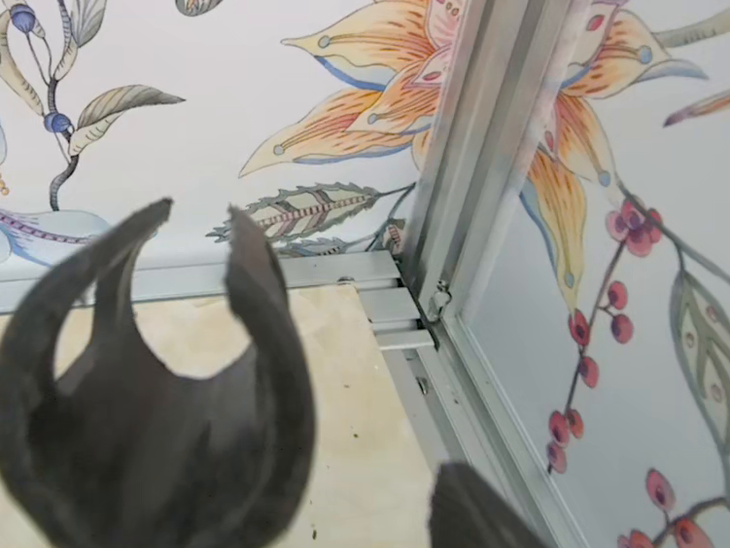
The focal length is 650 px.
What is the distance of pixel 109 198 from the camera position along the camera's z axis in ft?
1.131

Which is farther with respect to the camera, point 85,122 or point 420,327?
point 420,327

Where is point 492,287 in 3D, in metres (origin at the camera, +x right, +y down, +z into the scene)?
(0.069, 0.003, 0.426)

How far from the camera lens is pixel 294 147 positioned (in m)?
0.365

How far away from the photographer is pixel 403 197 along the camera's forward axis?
41.7cm

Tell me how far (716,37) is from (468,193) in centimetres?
15.0

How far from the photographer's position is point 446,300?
43.3cm

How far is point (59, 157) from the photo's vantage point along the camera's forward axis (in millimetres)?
317

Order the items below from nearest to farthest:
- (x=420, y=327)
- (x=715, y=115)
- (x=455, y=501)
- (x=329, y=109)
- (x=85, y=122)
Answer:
(x=455, y=501) < (x=715, y=115) < (x=85, y=122) < (x=329, y=109) < (x=420, y=327)

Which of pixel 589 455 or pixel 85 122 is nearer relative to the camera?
pixel 85 122

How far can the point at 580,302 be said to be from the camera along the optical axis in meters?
0.363

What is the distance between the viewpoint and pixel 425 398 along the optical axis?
0.376 m

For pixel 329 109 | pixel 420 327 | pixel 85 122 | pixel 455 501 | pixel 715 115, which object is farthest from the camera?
pixel 420 327

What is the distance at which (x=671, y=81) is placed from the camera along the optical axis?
0.296 meters

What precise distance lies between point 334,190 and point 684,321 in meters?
0.176

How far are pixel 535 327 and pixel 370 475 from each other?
0.129 m

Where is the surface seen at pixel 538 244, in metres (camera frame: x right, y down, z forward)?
(0.087, -0.018, 0.384)

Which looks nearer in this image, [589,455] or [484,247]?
[589,455]

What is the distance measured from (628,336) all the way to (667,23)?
12.7 centimetres

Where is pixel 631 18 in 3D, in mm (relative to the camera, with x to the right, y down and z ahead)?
(112, -105, 307)

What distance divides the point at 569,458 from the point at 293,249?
0.572ft

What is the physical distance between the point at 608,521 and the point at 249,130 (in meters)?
0.243

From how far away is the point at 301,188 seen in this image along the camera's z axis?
1.271ft
